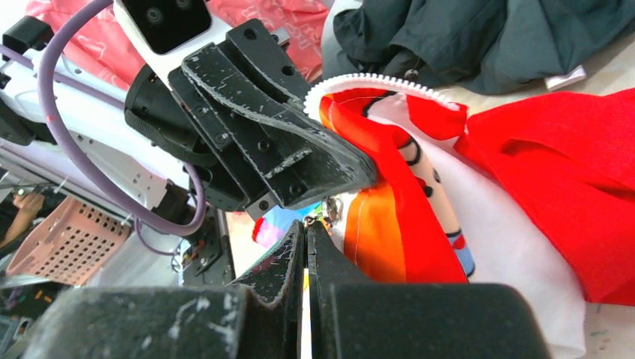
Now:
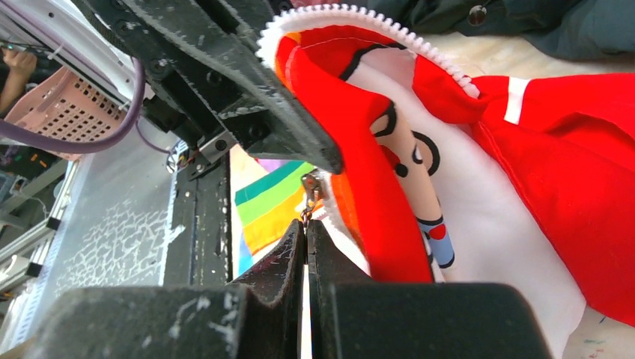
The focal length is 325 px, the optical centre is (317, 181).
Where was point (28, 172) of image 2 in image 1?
[33, 311]
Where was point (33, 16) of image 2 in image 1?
[38, 157]
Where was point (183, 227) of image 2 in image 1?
hidden
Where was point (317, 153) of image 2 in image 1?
moved
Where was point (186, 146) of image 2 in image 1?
[189, 245]
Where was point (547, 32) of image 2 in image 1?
[474, 77]
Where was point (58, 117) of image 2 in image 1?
[65, 244]
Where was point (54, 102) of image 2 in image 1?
[60, 231]
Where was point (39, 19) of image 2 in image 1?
[44, 158]
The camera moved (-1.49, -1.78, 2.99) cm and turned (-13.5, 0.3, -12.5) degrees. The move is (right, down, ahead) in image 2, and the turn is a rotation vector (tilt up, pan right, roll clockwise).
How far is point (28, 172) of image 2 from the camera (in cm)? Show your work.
In image 1: (33, 311)
Lens distortion: small
With the camera's turn undone = (33, 311) rotated by (13.5, -0.3, 12.5) degrees = (29, 169)
Disparity in y = 169 − 172 = -3 px, too small to triangulate
Depth by eye ≈ 302.2 cm
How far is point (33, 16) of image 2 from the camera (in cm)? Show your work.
In image 1: (38, 157)
Lens distortion: small
With the camera's turn undone = (38, 157) rotated by (13.5, -0.3, 12.5) degrees = (36, 11)
Disparity in y = 11 − 16 = -5 px, too small to triangulate
Depth by eye ≈ 67.9 cm
